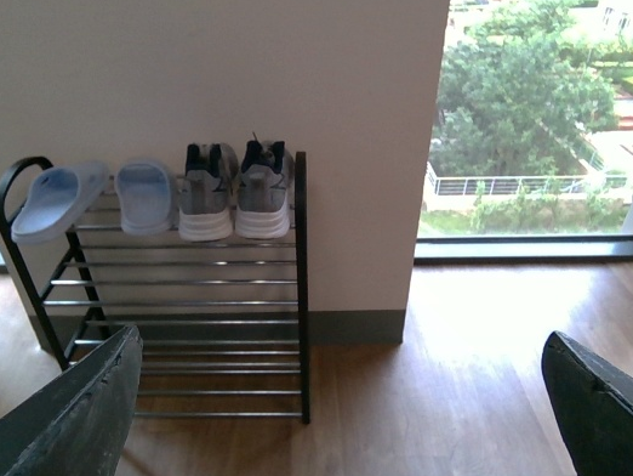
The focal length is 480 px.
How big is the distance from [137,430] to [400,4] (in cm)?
90.1

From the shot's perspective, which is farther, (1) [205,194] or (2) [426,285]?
(2) [426,285]

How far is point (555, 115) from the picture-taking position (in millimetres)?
1285

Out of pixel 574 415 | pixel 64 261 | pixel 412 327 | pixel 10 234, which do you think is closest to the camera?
pixel 574 415

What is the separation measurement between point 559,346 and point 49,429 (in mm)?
90

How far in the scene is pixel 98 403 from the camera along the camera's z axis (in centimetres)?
7.9

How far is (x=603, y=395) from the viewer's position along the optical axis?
82mm

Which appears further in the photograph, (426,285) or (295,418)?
(426,285)

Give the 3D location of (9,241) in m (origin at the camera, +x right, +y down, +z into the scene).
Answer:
(-0.483, 0.005, 0.740)

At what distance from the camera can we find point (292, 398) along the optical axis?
1026 mm

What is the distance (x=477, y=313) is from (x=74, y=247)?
96.9cm

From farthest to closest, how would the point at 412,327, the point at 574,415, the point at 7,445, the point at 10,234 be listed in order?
the point at 412,327
the point at 10,234
the point at 574,415
the point at 7,445

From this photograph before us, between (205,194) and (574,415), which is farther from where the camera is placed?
(205,194)

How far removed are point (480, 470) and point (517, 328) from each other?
16.91 inches

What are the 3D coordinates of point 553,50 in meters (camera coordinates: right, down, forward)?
(0.579, -0.459, 1.184)

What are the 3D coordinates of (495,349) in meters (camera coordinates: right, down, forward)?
(0.427, 0.265, 1.165)

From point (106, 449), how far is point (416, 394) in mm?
1041

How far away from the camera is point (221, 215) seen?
758mm

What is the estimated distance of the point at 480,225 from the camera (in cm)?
147.9

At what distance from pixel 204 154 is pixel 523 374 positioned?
84.8cm

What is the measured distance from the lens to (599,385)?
0.273 ft

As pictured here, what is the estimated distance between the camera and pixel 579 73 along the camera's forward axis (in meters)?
1.222

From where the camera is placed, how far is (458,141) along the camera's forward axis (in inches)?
51.71
